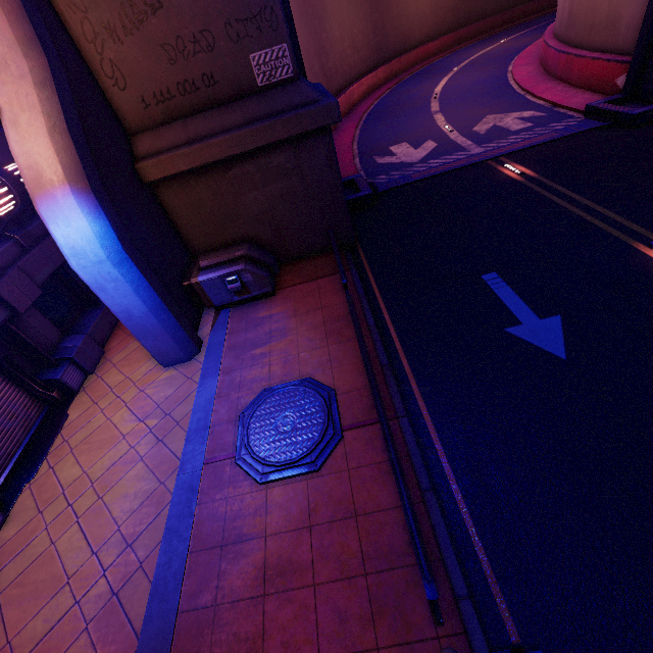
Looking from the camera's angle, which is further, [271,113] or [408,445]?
[271,113]

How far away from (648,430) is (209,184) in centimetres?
1046

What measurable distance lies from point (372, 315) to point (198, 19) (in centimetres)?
761

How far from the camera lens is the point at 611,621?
11.8 ft

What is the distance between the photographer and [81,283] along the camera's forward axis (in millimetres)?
10508

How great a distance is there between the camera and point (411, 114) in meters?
21.0

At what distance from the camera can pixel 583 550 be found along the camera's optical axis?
407 centimetres

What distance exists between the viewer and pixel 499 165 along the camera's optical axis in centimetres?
1248

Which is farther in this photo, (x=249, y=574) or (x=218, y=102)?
(x=218, y=102)

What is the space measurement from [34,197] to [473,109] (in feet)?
69.1

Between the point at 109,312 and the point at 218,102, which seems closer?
the point at 218,102

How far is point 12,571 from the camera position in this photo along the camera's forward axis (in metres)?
5.49

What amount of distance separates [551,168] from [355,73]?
78.4 ft

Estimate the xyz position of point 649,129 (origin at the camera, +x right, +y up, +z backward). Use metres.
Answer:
(11.49, 7.02, -11.62)

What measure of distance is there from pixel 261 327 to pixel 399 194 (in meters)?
8.14

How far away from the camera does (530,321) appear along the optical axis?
22.3 feet

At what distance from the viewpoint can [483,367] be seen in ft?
20.7

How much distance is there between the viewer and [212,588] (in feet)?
15.1

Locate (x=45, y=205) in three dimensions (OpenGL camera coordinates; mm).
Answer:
(-5092, 2190, -5914)

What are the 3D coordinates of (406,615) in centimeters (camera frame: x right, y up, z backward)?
(96, -345, -390)

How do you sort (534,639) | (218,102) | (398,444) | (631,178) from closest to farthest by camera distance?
(534,639) → (398,444) → (218,102) → (631,178)

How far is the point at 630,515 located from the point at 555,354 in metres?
2.74

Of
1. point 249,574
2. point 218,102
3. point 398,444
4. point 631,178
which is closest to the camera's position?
point 249,574
